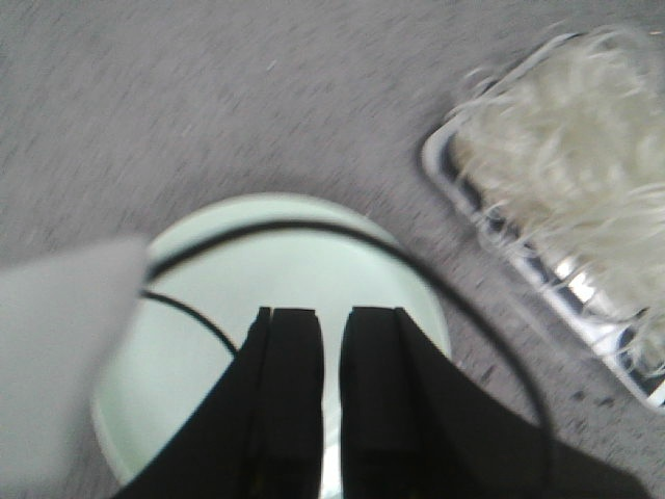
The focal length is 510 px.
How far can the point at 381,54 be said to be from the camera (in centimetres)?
34.5

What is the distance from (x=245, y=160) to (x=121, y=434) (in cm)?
16.4

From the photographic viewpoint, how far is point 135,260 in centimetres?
29.3

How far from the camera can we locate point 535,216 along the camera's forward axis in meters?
0.28

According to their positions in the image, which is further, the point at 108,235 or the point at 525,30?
the point at 525,30

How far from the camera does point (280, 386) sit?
85mm

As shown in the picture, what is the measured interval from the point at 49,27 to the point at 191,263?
0.604ft

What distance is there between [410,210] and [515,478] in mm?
258

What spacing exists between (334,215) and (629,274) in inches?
6.41

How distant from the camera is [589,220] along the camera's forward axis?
0.28m

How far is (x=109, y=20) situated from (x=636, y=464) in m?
0.41

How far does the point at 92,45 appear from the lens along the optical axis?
0.33m

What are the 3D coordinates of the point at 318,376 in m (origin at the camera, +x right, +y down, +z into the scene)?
(-0.003, 0.027, 0.090)

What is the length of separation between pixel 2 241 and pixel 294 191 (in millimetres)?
167

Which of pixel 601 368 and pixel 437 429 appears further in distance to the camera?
pixel 601 368

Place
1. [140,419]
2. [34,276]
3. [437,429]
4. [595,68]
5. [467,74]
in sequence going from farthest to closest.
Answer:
1. [467,74]
2. [595,68]
3. [34,276]
4. [140,419]
5. [437,429]

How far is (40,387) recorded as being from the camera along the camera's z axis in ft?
0.89

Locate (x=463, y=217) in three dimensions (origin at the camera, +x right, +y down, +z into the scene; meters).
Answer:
(0.081, -0.005, 0.317)

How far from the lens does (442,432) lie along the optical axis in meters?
0.07

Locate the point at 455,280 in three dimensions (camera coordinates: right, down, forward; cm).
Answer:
(7.3, 3.2, 30.5)

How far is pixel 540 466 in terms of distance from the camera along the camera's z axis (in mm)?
64

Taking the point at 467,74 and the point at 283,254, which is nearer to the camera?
the point at 283,254

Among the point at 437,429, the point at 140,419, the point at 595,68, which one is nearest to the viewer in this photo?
the point at 437,429
